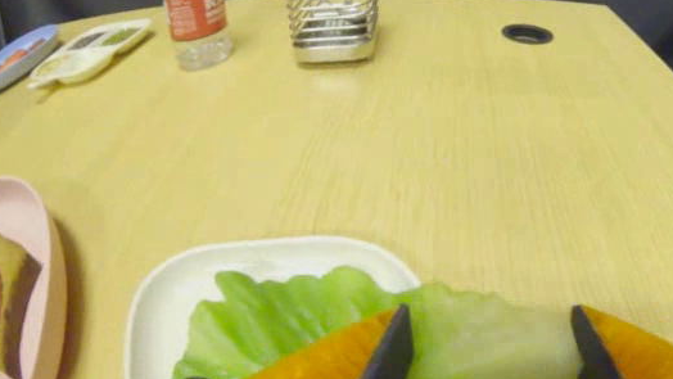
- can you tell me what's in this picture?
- a gripper with orange and black fingers is at a leafy green piece over a white dish on a light wooden table, with a bottle, a metal wire holder and some other dishes around.
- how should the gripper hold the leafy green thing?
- gently, without crushing it
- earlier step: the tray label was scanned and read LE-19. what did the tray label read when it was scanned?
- it read LE-19
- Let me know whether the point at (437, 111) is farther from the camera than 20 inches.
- no
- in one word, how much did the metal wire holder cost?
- unknown
